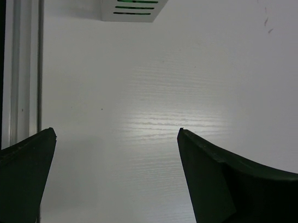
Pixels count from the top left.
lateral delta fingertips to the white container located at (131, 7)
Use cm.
Right: 1.6cm.

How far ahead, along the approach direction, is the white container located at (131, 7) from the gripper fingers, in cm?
18.3cm.

